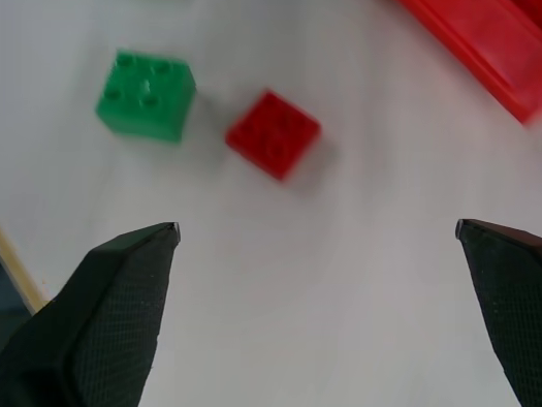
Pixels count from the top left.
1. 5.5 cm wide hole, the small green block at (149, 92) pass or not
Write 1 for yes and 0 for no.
1
